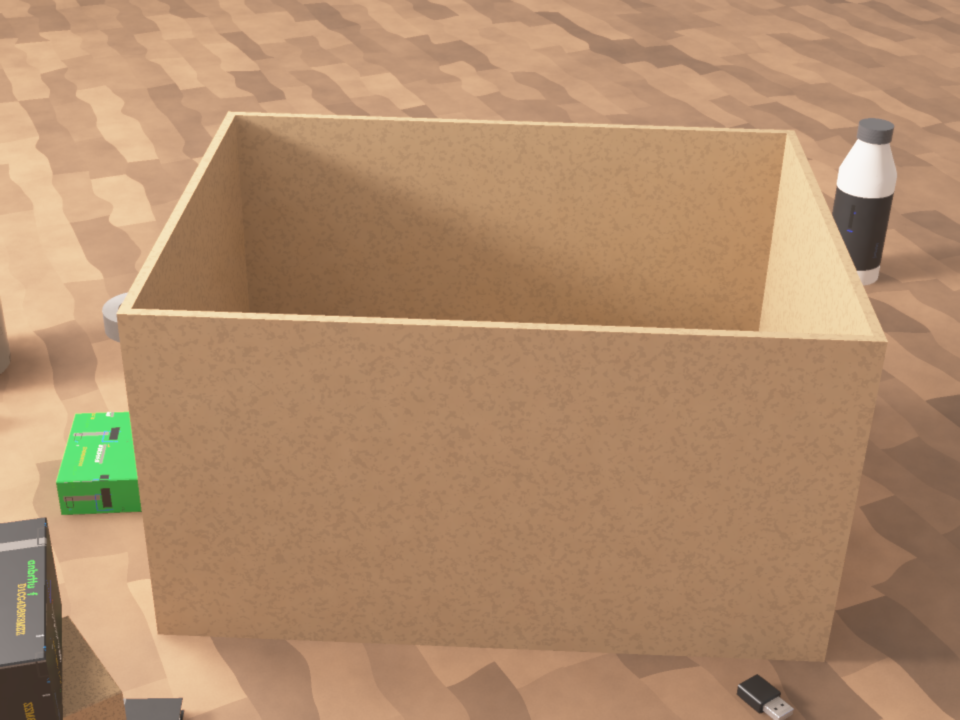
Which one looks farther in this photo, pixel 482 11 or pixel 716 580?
pixel 482 11

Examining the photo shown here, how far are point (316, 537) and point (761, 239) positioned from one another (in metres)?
0.415

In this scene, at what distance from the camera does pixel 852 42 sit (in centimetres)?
187.0

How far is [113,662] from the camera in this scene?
0.806m

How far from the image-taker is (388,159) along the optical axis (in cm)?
98.1

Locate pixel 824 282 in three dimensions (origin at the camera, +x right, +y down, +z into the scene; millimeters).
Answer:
(208, -47, 829)

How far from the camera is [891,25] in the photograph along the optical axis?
194.2 centimetres

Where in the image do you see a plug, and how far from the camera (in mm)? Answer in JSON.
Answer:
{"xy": [764, 698], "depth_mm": 779}

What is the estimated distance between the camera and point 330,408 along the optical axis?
74.1 centimetres

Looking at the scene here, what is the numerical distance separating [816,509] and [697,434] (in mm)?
85

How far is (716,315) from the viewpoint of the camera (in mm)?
1036

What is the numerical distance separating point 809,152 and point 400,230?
67.7 centimetres

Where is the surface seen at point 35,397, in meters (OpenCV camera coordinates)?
(-0.341, 0.029, 1.053)

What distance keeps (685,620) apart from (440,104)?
37.54 inches

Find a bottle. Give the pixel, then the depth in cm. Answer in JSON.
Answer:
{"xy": [866, 196], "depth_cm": 120.0}

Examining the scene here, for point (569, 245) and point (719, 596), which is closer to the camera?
point (719, 596)

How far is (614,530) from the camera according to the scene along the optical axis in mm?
775

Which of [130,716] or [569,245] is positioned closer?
[130,716]

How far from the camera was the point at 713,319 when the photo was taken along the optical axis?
103.8cm
